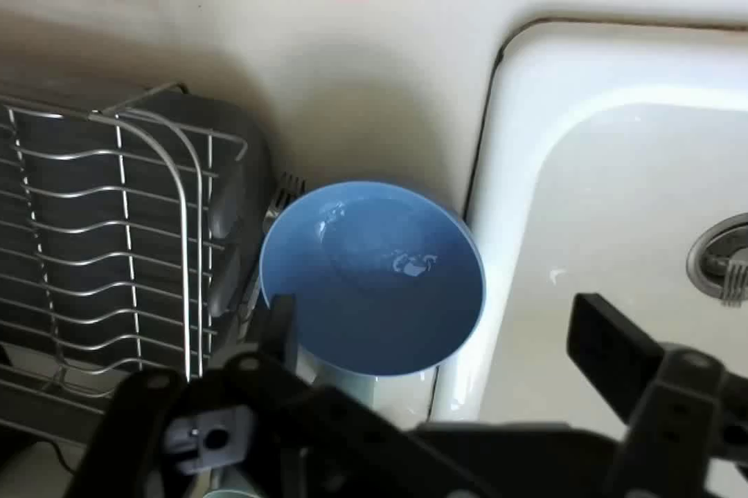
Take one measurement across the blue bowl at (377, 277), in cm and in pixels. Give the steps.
Physical size ≈ 16.9 cm
Edges: (260, 279), (483, 279)
Apparent size = 483 - 260 = 223 px
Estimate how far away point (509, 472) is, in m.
0.084
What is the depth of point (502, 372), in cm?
68.4
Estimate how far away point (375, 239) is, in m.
0.430
